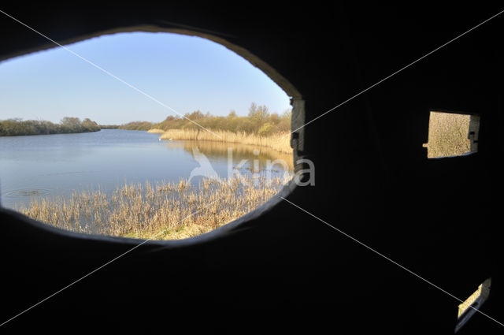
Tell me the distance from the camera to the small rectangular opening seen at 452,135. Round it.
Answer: 1.48 m
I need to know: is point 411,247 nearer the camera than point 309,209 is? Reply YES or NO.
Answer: NO
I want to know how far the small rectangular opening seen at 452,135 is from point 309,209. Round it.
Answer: 1.49 m
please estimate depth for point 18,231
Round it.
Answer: 0.29 m
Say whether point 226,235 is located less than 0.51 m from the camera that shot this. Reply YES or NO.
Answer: YES
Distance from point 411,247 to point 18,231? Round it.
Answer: 0.49 m
